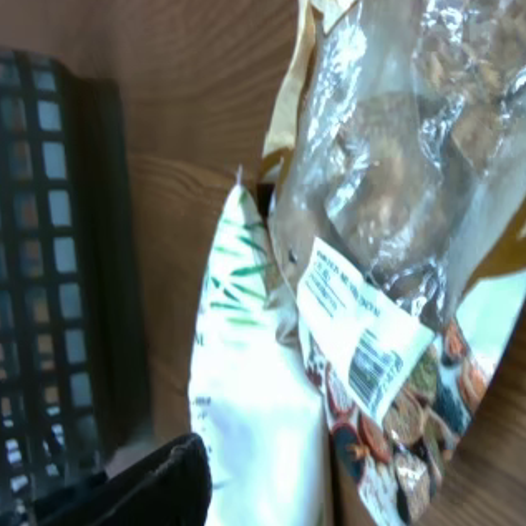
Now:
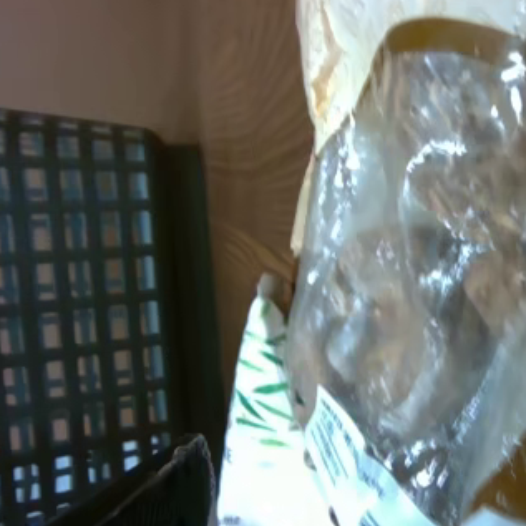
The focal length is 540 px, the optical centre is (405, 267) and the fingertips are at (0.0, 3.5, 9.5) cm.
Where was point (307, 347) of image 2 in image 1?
[303, 209]
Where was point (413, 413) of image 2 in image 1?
[411, 236]
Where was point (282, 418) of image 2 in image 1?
[257, 299]
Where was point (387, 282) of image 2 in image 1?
[385, 139]
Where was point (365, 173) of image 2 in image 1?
[373, 46]
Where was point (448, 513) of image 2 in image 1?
[436, 316]
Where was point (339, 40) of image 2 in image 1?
out of view
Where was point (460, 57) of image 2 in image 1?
out of view
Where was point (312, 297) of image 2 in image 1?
[312, 162]
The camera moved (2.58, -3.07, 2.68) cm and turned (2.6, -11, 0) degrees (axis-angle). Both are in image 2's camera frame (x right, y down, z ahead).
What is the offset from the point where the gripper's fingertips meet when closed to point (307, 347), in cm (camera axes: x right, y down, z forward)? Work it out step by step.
Match in image 1: (303, 209)
Lens distortion: small
With the camera's turn undone = (303, 209) rotated by (-2.6, 11, 0) degrees = (408, 235)
Shift in y = 235 - 347 = -112 px
Pixels from centre = 235 - 267 = -32 px
Depth = (focal length × move down - pixels from centre × move ahead) / shift = (540 × (-3.07) - (-32) × 2.68) / (-112) = (-1657.8 - (-85.76)) / (-112) = -1572.04 / (-112) = 14.0 cm
Right of the camera = (x - centre x) × depth / focal length = (307 - 405) × 14.0 / 540 = -2.5 cm
Down from the camera = (y - centre y) × depth / focal length = (347 - 267) × 14.0 / 540 = 2.1 cm
From the fingertips = (right, down, depth) - fingertips = (-2.5, 2.1, 14.0) - (0.0, 3.5, 9.5) = (-2.5, -1.4, 4.5) cm
Between the fingers? no
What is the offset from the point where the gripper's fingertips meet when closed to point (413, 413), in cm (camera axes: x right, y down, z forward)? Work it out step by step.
Match in image 1: (411, 236)
Lens distortion: small
With the camera's turn undone = (411, 236) rotated by (-2.6, 11, 0) degrees = (516, 260)
Shift in y = 260 - 413 = -153 px
Pixels from centre = 260 - 267 = -7 px
Depth = (focal length × move down - pixels from centre × move ahead) / shift = (540 × (-3.07) - (-7) × 2.68) / (-153) = (-1657.8 - (-18.76)) / (-153) = -1639.04 / (-153) = 10.7 cm
Right of the camera = (x - centre x) × depth / focal length = (413 - 405) × 10.7 / 540 = 0.2 cm
Down from the camera = (y - centre y) × depth / focal length = (413 - 267) × 10.7 / 540 = 2.9 cm
From the fingertips = (right, down, depth) - fingertips = (0.2, 2.9, 10.7) - (0.0, 3.5, 9.5) = (0.2, -0.6, 1.2) cm
Between the fingers? maybe
